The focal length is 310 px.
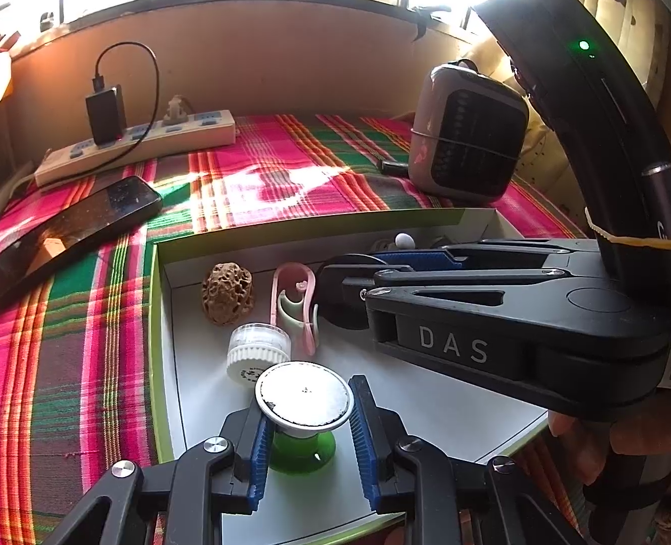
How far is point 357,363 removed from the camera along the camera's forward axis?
5.83 inches

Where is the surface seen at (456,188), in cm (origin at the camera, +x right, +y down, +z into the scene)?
(11.8, -8.4, 28.0)

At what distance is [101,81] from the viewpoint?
229 millimetres

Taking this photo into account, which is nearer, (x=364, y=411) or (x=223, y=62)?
(x=364, y=411)

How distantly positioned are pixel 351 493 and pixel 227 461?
6.4 cm

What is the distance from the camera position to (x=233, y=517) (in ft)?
0.28

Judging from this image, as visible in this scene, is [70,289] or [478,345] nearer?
[478,345]

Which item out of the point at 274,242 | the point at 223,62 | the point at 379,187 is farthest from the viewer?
the point at 223,62

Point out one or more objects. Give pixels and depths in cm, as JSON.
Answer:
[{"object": "white-topped suction cup", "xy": [305, 401], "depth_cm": 9.7}]

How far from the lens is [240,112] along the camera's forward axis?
1.422 feet

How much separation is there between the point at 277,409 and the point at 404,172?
28.3 centimetres

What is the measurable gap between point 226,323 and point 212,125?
0.875 ft

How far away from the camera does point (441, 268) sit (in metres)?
0.15

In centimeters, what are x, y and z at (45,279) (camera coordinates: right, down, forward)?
(-20.5, -0.3, 14.9)

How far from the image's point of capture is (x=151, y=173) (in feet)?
0.87

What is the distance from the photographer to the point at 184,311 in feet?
0.50

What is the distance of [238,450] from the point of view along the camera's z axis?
70 mm

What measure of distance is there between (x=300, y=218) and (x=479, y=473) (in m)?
0.14
